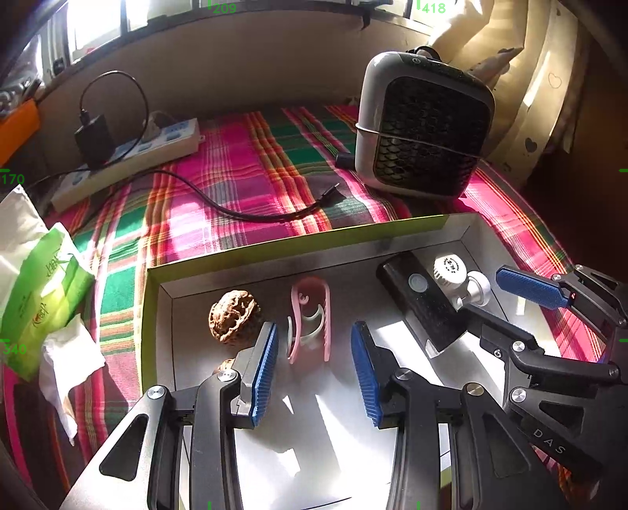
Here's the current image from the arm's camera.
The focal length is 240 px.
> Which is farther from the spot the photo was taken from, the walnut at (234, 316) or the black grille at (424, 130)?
the black grille
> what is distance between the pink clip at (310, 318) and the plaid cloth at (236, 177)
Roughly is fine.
17 centimeters
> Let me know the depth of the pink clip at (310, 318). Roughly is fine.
13 centimeters
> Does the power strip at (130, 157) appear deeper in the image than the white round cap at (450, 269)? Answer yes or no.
yes
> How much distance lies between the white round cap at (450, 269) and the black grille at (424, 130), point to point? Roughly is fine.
11 centimeters
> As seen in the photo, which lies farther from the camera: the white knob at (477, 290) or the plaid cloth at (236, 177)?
the plaid cloth
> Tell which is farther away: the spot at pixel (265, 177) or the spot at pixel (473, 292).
the spot at pixel (265, 177)
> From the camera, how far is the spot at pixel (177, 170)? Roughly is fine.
23 centimeters
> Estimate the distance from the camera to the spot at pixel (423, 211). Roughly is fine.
20 centimeters
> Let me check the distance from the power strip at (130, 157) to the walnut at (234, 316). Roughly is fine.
27 centimeters
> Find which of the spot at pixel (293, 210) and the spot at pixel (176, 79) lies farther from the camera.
the spot at pixel (176, 79)
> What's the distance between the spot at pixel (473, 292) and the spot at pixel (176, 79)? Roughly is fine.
50 centimeters
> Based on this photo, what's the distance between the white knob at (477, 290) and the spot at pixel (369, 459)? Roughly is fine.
12 centimeters
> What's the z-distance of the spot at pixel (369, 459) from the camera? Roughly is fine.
10 centimeters
